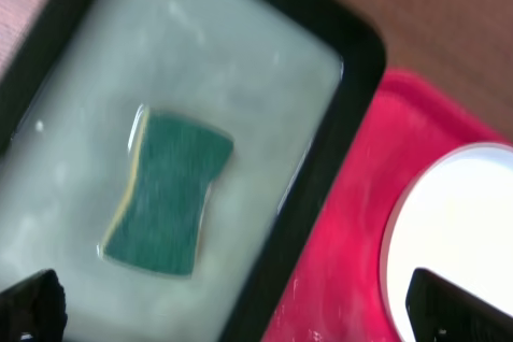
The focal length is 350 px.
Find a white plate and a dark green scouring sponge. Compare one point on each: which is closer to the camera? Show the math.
White plate: at (478, 226), depth ≈ 29.6 cm
Dark green scouring sponge: at (184, 151), depth ≈ 20.3 cm
Depths: 20.3 < 29.6
Closer: dark green scouring sponge
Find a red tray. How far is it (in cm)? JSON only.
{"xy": [329, 319], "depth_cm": 26.2}
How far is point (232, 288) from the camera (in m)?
0.24
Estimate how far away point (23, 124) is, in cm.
20.3
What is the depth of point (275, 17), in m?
0.25
